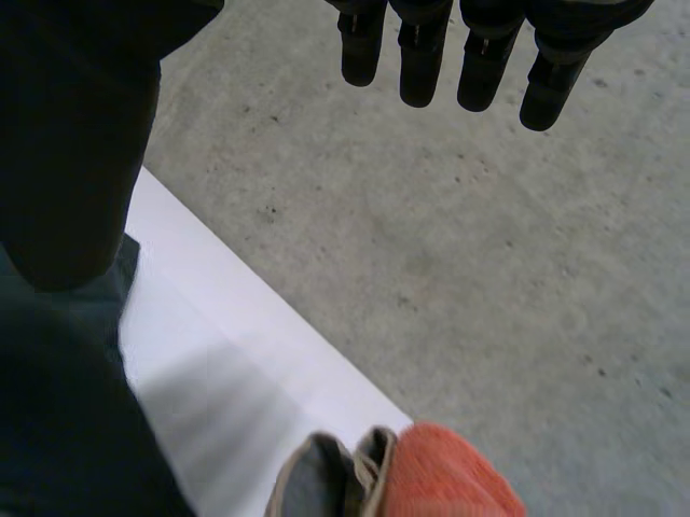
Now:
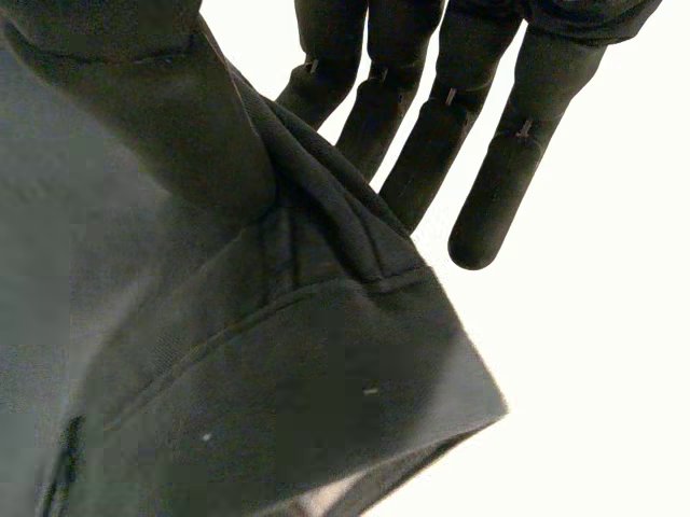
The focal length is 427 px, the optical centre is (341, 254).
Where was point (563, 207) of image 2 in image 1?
out of view
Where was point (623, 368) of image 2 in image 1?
[620, 174]
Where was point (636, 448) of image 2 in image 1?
[612, 263]
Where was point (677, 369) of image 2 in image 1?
[679, 179]
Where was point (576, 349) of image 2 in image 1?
[571, 148]
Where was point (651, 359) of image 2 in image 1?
[654, 165]
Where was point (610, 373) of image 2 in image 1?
[604, 178]
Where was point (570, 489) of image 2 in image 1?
[532, 304]
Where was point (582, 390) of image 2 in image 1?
[568, 196]
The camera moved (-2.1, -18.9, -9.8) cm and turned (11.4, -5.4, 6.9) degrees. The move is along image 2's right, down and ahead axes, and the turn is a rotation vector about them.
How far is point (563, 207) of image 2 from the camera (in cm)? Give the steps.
In image 1: out of view, so can't triangulate
Depth ≈ 58.8 cm
